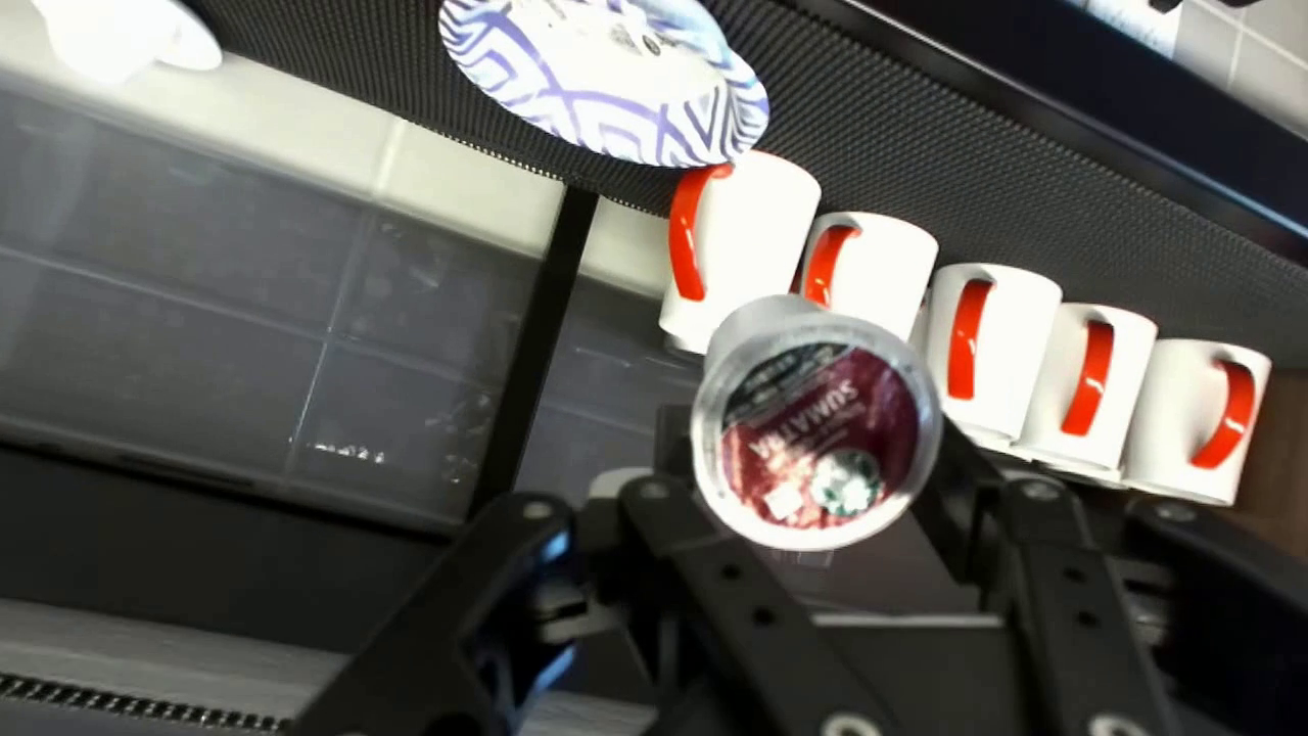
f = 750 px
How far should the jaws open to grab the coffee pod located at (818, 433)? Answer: 0.048 meters
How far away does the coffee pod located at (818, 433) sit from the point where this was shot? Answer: 0.143 meters
